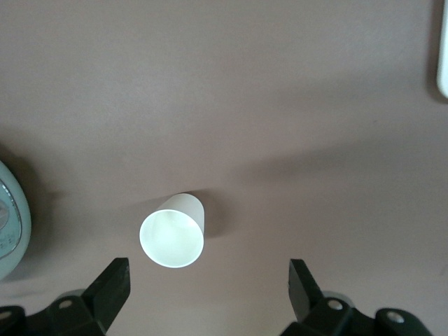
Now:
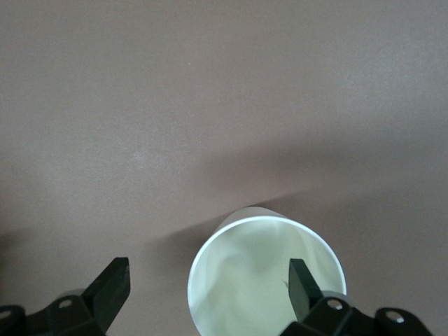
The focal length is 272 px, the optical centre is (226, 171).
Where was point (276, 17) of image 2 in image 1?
[205, 89]
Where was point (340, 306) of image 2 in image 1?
on the gripper
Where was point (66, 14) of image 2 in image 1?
[84, 74]
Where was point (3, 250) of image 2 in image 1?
[52, 200]
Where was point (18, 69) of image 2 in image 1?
[57, 104]
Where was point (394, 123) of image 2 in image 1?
[266, 157]
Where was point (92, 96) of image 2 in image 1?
[99, 123]
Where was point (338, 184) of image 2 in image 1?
[232, 186]
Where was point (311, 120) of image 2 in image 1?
[221, 150]
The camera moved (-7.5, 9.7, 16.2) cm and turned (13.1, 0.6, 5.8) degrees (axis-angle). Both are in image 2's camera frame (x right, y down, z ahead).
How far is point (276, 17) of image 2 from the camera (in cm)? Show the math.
In image 1: (205, 89)
Lens distortion: small
With the camera's turn undone = (205, 89) rotated by (-13.1, -0.6, -5.8) degrees = (198, 156)
Parallax in y = 156 - 17 = 139 px
Pixels from centre = 156 - 171 = -15 px
Depth = (focal length × move down - pixels from centre × move ahead) / parallax = (272 × 9.7 - (-15) × 16.2) / 139 = (2638.4 - (-243)) / 139 = 2881.4 / 139 = 20.7 cm
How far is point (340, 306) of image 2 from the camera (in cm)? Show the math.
In image 1: it moves with the camera, so can't triangulate
Estimated depth ≈ 10.2 cm
